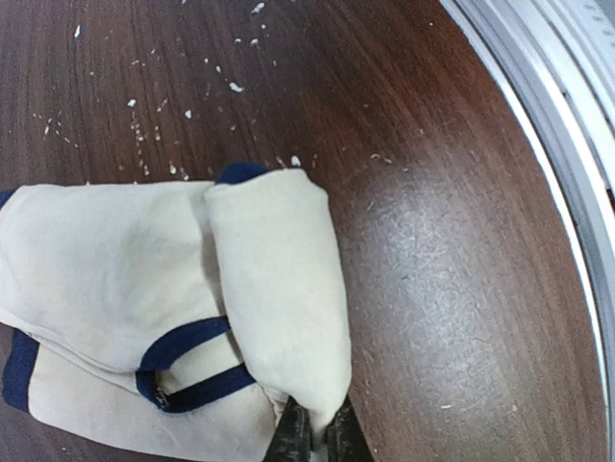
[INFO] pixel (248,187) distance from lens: 7.3 cm
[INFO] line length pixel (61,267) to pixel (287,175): 8.3 cm
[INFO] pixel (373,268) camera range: 10.9 cm
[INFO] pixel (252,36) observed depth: 11.8 cm
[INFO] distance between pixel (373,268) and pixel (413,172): 3.8 cm
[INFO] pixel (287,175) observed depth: 7.7 cm
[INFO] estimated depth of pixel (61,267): 8.6 cm
